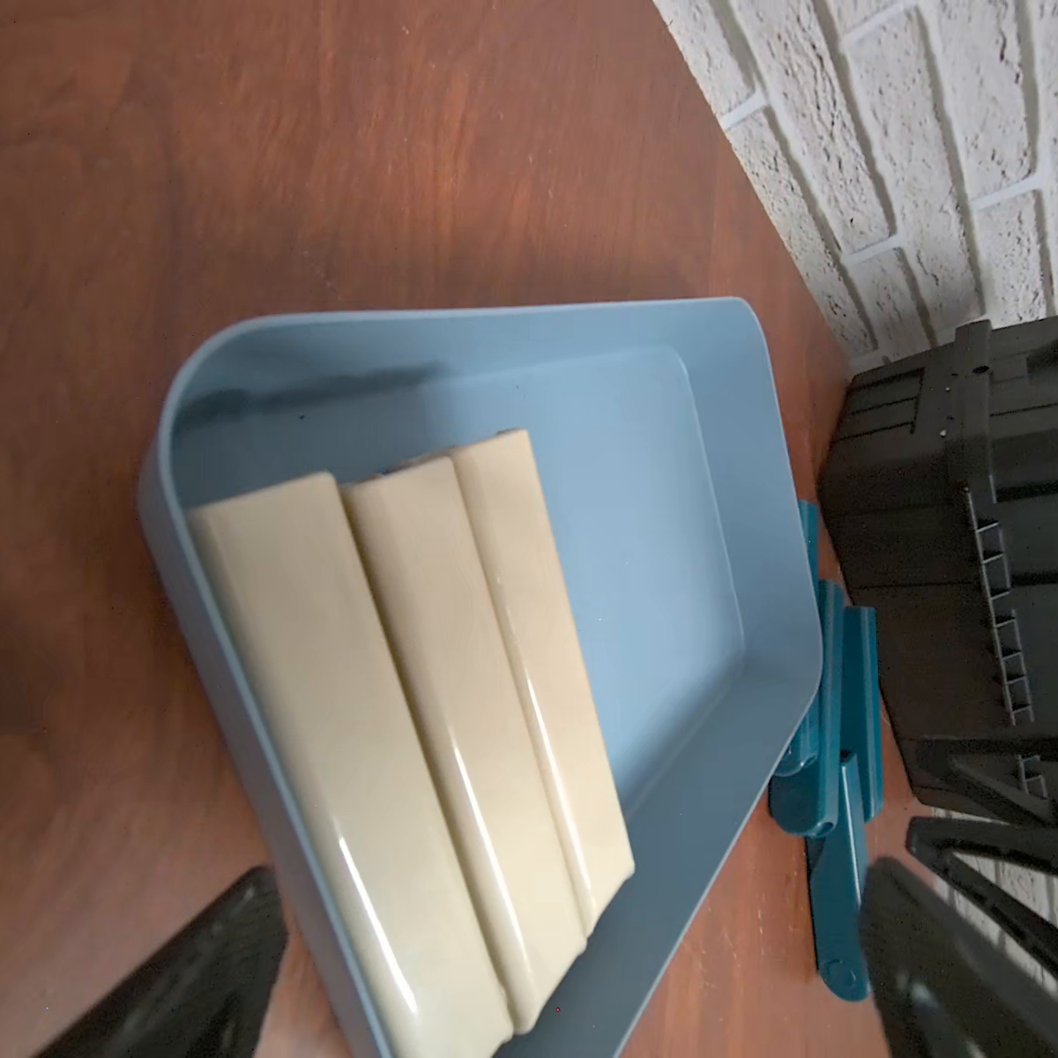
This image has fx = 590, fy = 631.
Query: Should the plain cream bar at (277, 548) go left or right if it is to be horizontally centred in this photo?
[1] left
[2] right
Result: 2
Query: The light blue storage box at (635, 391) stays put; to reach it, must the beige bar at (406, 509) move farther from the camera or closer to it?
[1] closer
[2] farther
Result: 2
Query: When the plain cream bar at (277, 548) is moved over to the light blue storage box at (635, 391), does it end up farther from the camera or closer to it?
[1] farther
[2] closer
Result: 1
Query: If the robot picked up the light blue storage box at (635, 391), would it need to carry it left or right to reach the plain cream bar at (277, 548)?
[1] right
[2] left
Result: 2
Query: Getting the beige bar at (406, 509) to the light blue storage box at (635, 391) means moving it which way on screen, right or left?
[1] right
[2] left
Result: 1
